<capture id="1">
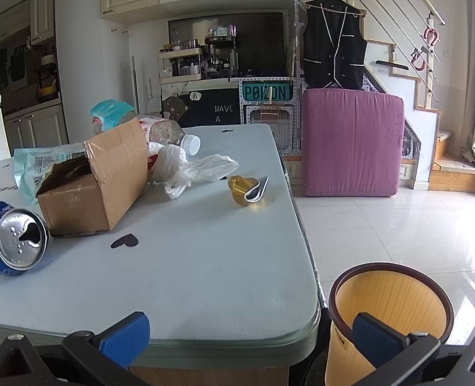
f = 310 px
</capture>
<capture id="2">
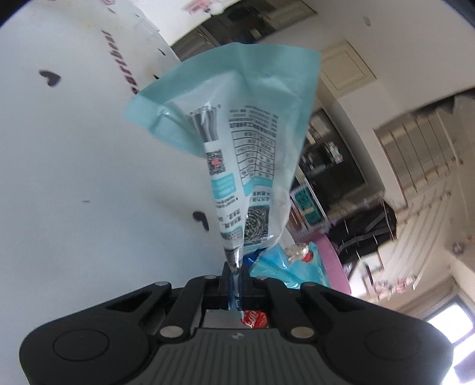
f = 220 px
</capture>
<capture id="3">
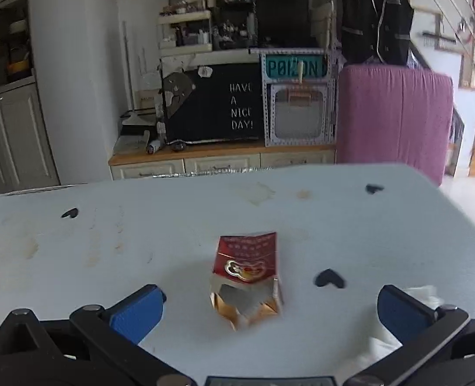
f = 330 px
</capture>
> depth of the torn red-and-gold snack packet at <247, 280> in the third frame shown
Estimated at 23.8 centimeters.
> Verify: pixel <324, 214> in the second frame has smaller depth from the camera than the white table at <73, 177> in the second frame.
No
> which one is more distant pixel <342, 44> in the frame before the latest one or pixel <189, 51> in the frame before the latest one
Pixel <189, 51> in the frame before the latest one is deeper.
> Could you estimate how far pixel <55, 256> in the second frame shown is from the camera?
About 8.3 centimeters from the camera.
